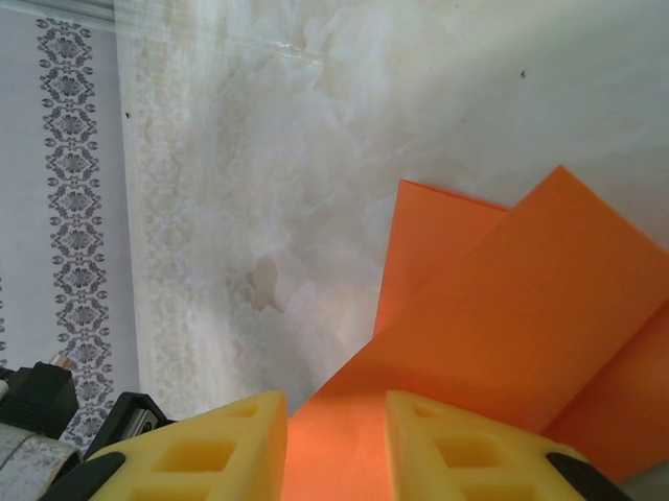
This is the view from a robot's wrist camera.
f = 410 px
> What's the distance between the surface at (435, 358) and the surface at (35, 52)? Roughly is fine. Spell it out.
Seventy-five centimetres.
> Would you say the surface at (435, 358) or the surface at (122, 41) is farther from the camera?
The surface at (122, 41).
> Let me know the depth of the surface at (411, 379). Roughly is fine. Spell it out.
Eight centimetres.
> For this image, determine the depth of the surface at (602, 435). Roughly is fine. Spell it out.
Seven centimetres.
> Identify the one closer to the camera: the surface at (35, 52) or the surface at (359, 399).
The surface at (359, 399).
